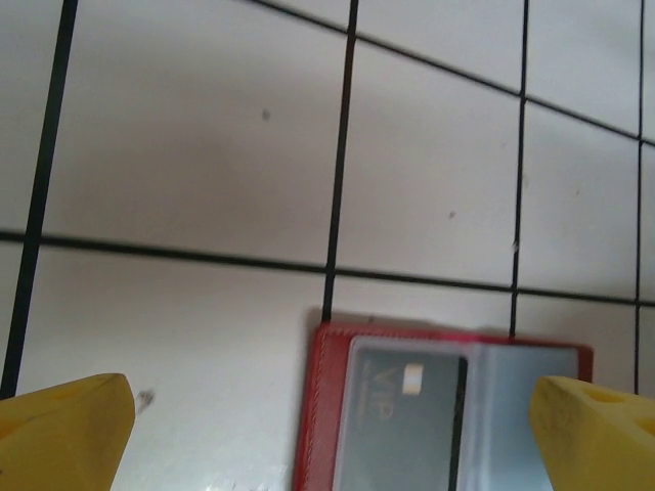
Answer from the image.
In the approach direction, what's the distance between the fingertips and the grey credit card?
Answer:
Roughly 2.0 inches ahead of the tips.
to point at the grey credit card how must the gripper move in left right and up down
Answer:
Adjust 1.2 inches to the right and 2.4 inches down.
would 4 inches of forward travel leave the gripper short of the red card holder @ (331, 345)
Answer:
No
